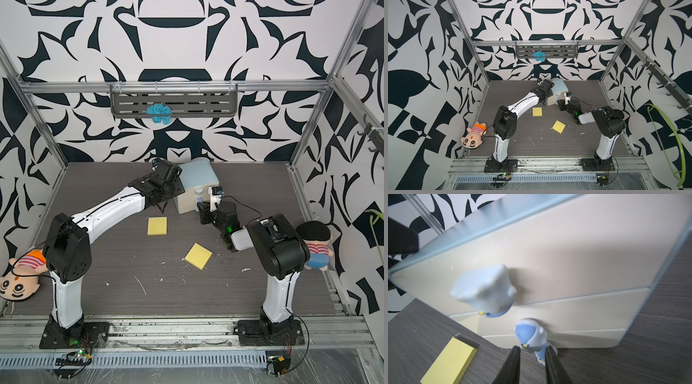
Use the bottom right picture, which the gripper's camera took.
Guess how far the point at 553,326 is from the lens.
104 mm
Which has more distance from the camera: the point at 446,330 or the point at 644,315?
the point at 446,330
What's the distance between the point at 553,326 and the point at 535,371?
88 mm
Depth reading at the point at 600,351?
139 mm
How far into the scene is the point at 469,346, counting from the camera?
200 mm
